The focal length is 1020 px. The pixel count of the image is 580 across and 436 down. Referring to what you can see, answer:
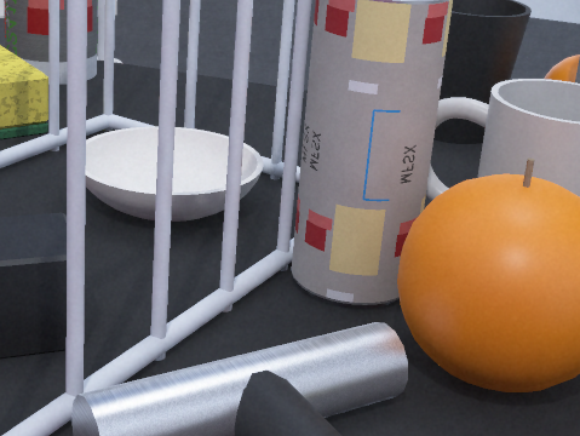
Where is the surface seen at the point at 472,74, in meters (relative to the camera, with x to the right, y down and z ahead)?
(0.109, -0.085, 0.601)

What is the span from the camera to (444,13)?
381 mm

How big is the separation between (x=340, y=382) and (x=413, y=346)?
2.69 inches

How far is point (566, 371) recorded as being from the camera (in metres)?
0.348

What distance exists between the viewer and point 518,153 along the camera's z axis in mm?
431

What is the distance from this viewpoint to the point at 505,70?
609 mm

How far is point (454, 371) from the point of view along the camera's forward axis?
360mm

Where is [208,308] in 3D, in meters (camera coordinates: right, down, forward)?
(-0.031, 0.035, 0.398)

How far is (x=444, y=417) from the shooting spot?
1.174ft

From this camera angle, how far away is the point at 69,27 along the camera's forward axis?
0.287m

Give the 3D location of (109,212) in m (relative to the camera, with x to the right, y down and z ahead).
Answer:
(-0.086, -0.003, 0.492)

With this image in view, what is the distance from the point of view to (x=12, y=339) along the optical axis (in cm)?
36.7

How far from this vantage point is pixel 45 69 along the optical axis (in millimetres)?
663
